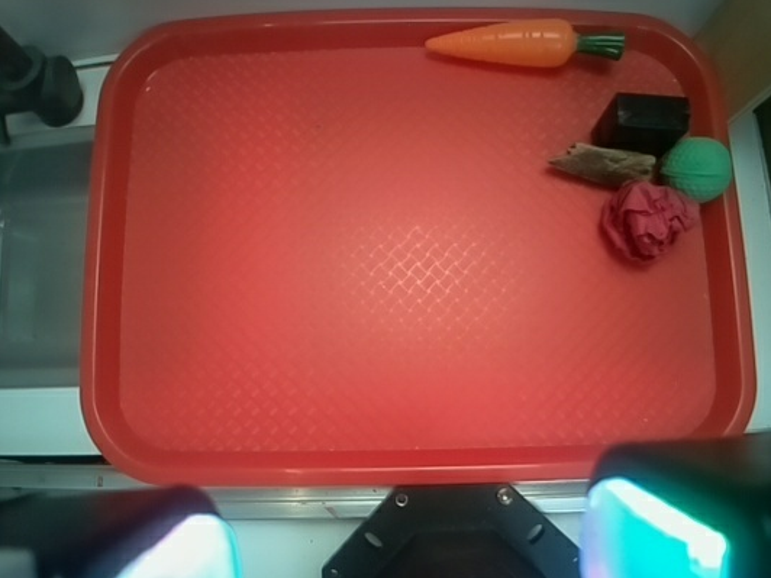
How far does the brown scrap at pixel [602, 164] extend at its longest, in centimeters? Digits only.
6.7
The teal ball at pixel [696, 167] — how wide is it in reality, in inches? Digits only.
1.6
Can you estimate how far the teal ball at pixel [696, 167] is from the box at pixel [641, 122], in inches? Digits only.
1.7
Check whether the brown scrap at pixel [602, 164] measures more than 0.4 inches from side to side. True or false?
True
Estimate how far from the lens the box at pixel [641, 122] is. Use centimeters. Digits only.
27.3
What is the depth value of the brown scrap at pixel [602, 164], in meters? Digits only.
0.295
